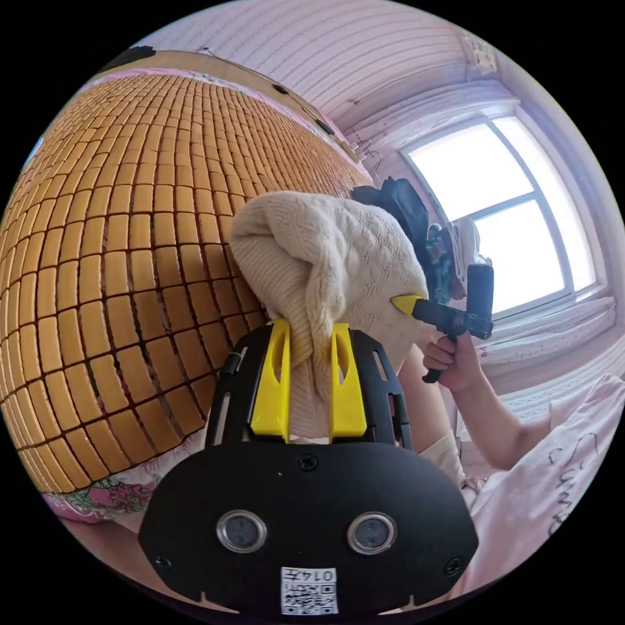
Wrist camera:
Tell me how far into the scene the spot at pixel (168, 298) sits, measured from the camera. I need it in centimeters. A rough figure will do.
13 cm
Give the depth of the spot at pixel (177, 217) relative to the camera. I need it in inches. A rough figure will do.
5 in
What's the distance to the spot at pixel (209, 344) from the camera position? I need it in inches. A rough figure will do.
6 in
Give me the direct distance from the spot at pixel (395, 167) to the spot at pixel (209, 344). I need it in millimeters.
2220 mm
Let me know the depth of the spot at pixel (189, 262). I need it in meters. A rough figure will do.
0.14 m
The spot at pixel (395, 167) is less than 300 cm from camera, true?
yes
